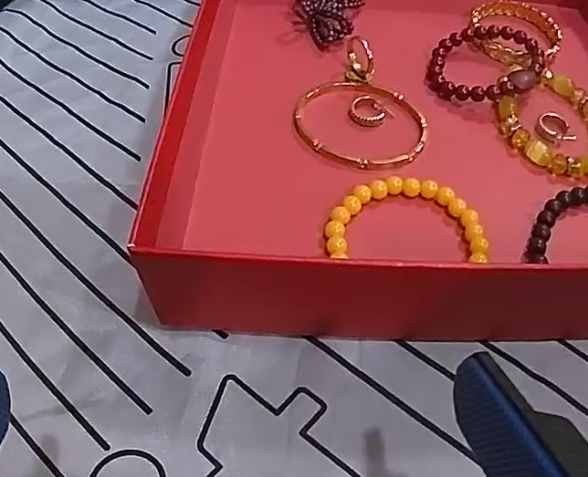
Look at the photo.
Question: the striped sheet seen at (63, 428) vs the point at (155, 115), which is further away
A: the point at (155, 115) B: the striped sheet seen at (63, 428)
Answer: A

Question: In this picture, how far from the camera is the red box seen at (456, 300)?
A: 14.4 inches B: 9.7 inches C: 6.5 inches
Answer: C

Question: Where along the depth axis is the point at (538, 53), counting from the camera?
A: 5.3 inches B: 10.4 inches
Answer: B

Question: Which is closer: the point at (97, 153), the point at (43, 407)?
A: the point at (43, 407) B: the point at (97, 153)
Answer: A

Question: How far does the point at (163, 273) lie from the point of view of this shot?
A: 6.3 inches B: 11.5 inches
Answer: A

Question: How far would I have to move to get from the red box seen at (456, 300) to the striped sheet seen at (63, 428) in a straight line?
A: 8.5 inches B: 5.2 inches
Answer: B

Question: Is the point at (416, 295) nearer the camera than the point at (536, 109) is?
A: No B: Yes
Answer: B

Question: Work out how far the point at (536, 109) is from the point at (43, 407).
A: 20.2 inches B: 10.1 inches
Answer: B

